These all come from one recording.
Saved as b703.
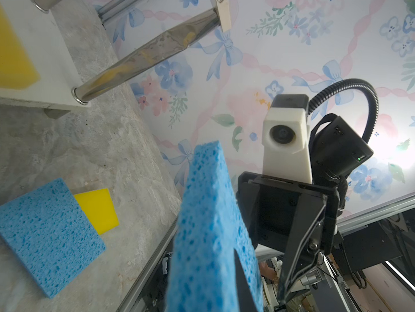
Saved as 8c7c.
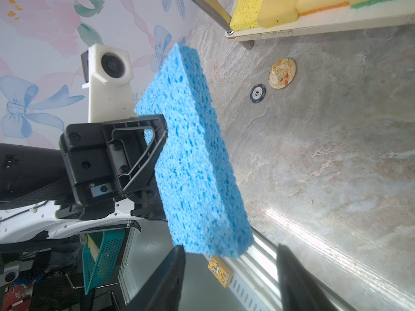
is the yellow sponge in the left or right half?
right
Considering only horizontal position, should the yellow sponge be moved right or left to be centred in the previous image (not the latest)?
right
